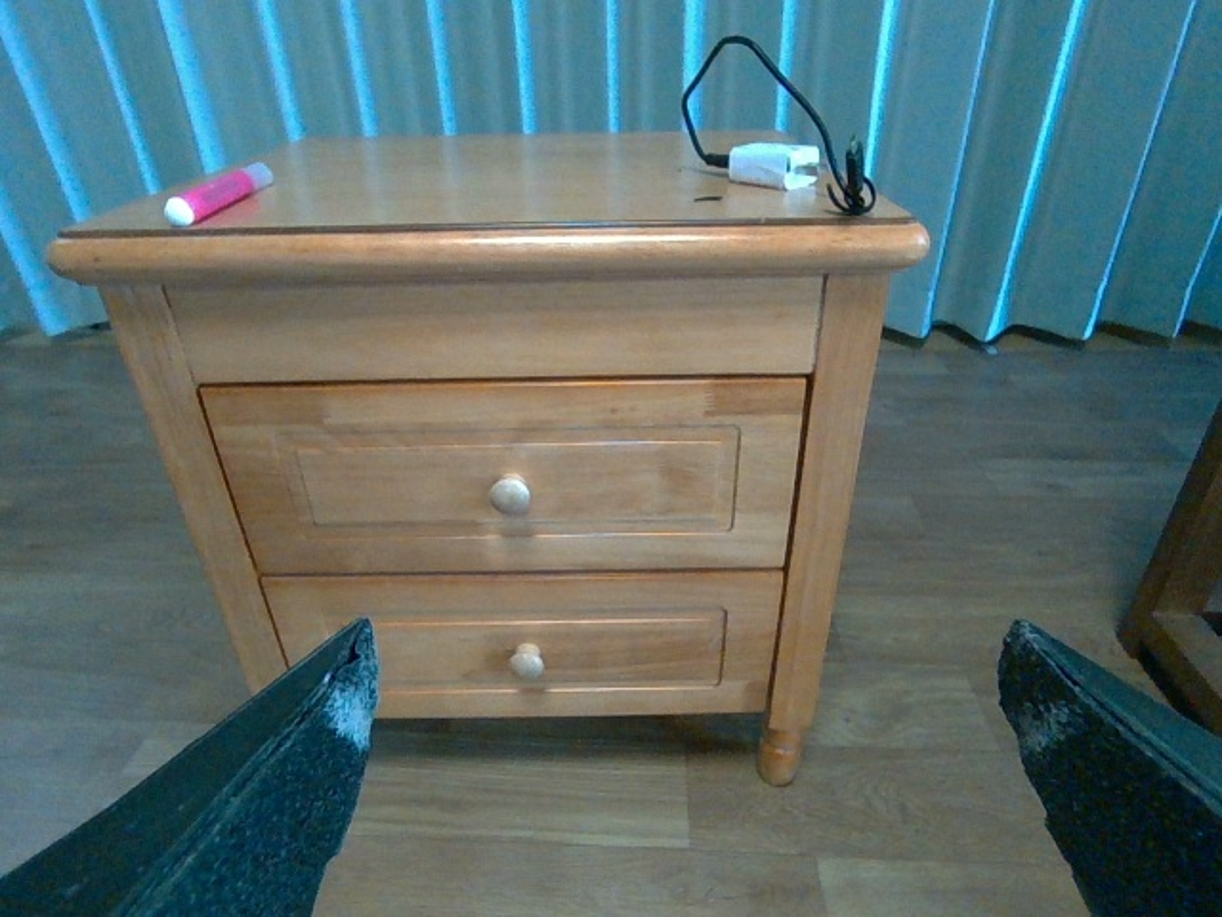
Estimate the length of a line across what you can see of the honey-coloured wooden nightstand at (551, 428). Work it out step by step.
Real size ≈ 45.1 cm
Opposite edges: (124, 355), (853, 481)
Size in pixels = √((853 - 124)² + (481 - 355)²) = 740 px
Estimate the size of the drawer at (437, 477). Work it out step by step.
Real size ≈ 36.5 cm
Opposite edges: (227, 480), (792, 472)
Size in pixels = √((792 - 227)² + (480 - 472)²) = 565 px
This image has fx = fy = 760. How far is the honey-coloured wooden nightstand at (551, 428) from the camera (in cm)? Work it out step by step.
Distance from the camera = focal length · real size / size in pixels = 760 · 45.1 / 740 = 46.3 cm
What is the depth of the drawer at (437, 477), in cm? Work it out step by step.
Distance from the camera = focal length · real size / size in pixels = 760 · 36.5 / 565 = 49.1 cm
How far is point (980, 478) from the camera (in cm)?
108.0
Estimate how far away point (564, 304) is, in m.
0.429
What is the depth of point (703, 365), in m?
0.451
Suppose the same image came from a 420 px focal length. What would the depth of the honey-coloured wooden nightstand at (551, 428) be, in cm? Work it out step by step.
Distance from the camera = focal length · real size / size in pixels = 420 · 45.1 / 740 = 25.6 cm
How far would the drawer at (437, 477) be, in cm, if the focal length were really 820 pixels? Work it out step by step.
Distance from the camera = focal length · real size / size in pixels = 820 · 36.5 / 565 = 53.0 cm
